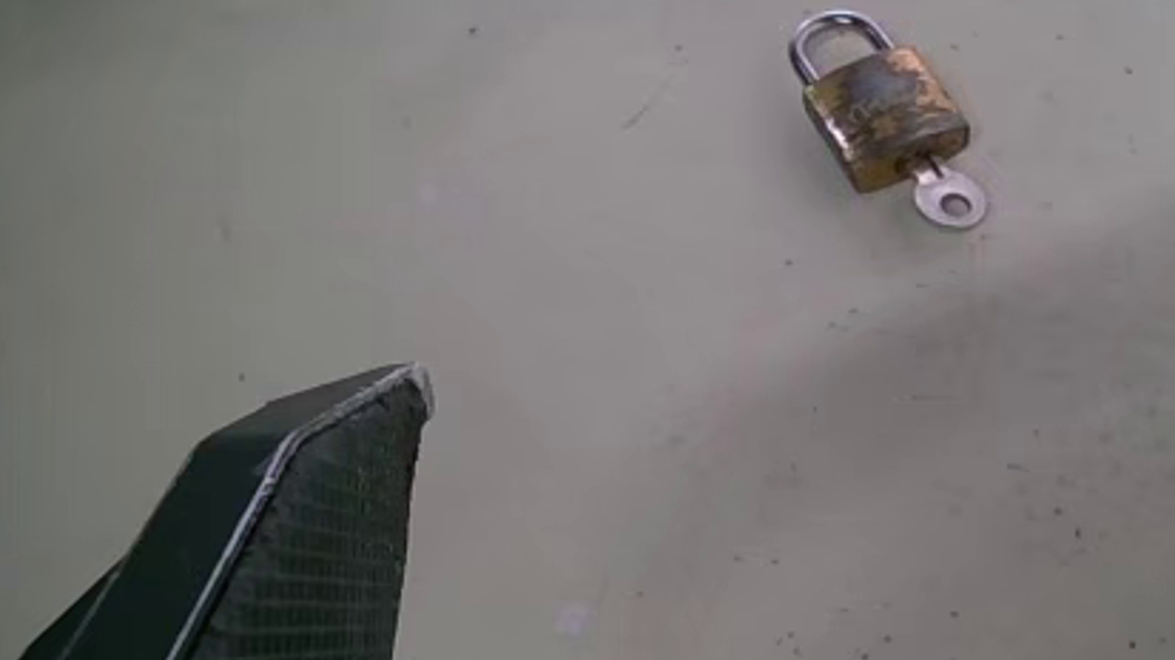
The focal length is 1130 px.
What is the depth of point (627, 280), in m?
0.21
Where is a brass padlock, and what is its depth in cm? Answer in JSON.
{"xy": [889, 123], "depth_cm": 20.7}
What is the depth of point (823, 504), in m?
0.18
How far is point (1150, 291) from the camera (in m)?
0.18
